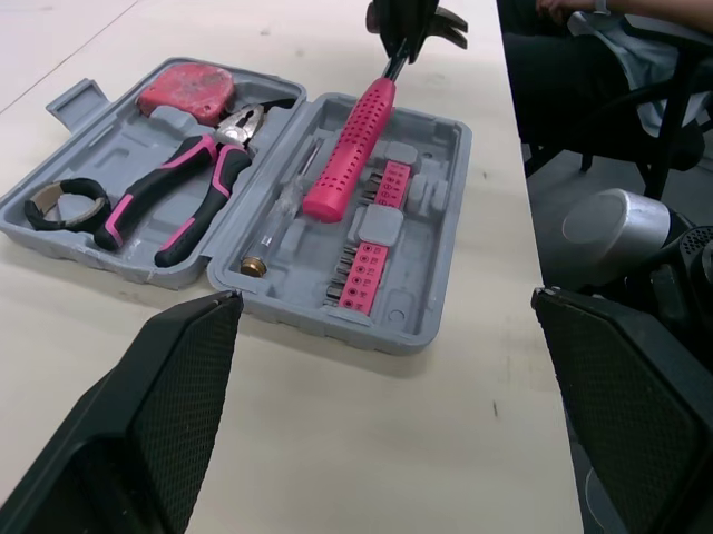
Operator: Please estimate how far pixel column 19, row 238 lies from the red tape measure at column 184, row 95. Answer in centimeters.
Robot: 15.1
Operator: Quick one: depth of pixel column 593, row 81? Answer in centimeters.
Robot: 85.7
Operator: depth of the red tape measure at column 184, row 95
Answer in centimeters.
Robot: 31.9
